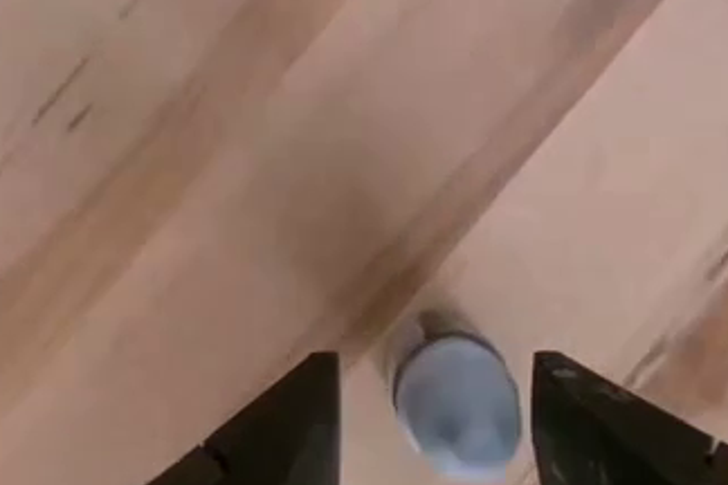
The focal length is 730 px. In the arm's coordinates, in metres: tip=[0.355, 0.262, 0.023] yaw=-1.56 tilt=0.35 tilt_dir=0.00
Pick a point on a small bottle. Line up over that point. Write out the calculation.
Small bottle: at (455, 389)
Going straight down, the gripper lands at: (434, 369)
Offset right in the image: about 0.003 m
Offset up in the image: about -0.003 m
Image right, in the arm's axes = (cos(yaw), sin(yaw)) = (cos(-1.56), sin(-1.56)) = (0.011, -1.000)
Image up, in the arm's axes = (-sin(yaw), cos(yaw)) = (1.000, 0.011)
Move = offset right * image right + offset up * image up = 0.003 * (0.011, -1.000) + (-0.003) * (1.000, 0.011) = (-0.003, -0.003) m
Goal = tip + move = (0.355, 0.262) + (-0.003, -0.003) = (0.352, 0.259) m
Length of the move = sqrt((-0.003)^2 + (-0.003)^2) = 0.004 m
Lined up already (within 0.02 m)? 0.004 < 0.02, so yes
